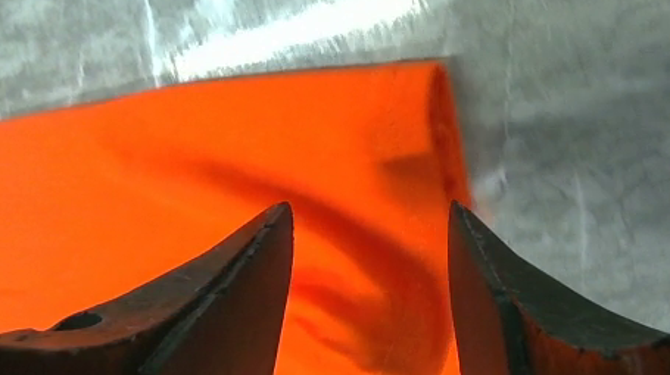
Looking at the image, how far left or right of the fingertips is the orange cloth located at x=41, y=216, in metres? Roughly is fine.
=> Left 0.13 metres.
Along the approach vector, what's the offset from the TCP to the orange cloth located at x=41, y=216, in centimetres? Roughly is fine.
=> 4 centimetres.
